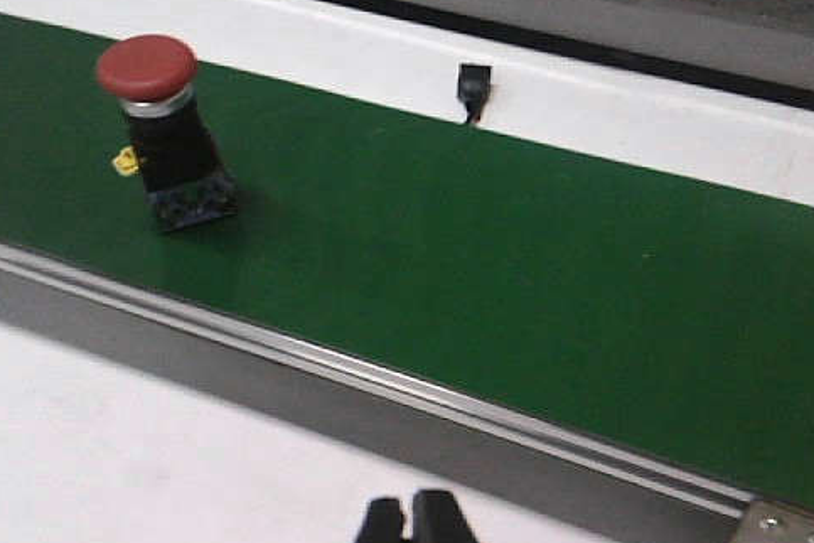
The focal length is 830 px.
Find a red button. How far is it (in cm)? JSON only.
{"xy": [145, 66], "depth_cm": 30.3}
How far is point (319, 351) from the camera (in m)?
0.323
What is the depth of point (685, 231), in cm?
35.5
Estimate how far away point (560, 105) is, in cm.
52.0
